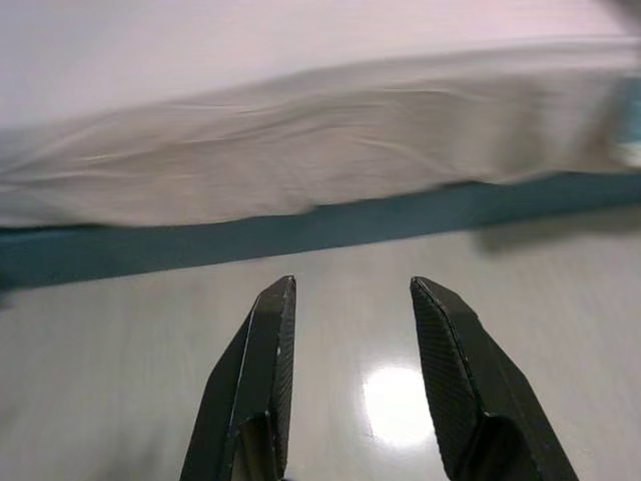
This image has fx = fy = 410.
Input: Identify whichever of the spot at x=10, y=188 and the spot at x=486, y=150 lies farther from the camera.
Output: the spot at x=486, y=150
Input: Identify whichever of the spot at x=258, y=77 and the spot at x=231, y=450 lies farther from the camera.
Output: the spot at x=258, y=77
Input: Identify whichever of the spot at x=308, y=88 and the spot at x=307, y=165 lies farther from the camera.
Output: the spot at x=307, y=165
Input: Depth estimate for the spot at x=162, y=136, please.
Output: ~20.7 inches
